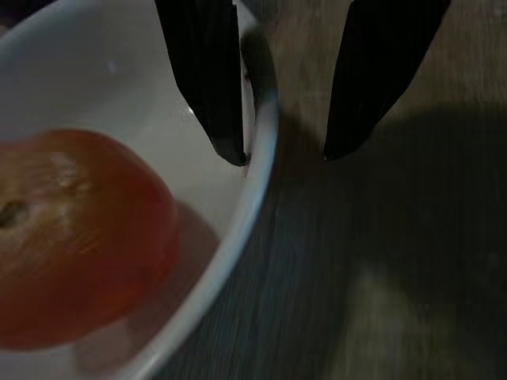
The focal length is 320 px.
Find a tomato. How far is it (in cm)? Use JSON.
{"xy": [75, 238], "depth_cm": 7.6}
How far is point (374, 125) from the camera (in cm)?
8.5
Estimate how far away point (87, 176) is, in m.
0.081
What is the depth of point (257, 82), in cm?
8.5
